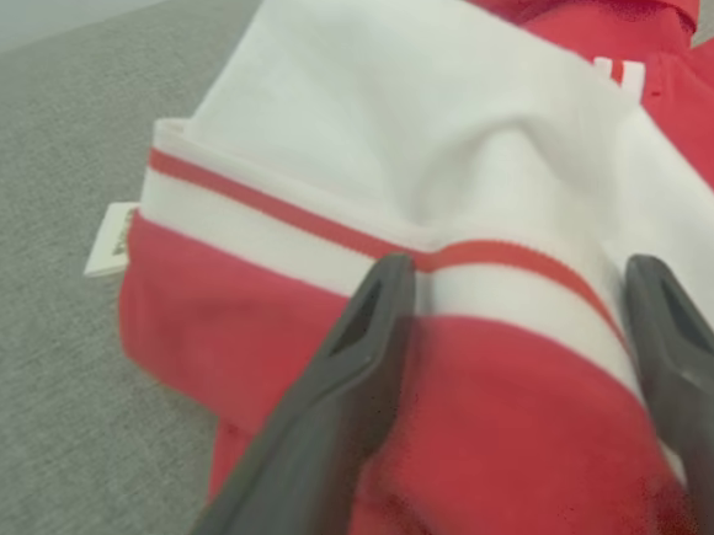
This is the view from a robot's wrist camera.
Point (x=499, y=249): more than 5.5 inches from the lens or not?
no
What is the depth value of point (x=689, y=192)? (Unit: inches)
roughly 4.0 inches
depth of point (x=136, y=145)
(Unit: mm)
roughly 224 millimeters
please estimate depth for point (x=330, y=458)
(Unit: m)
roughly 0.072 meters
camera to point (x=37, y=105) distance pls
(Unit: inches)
roughly 9.8 inches
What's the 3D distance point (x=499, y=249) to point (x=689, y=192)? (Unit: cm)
roughly 4.1 centimeters
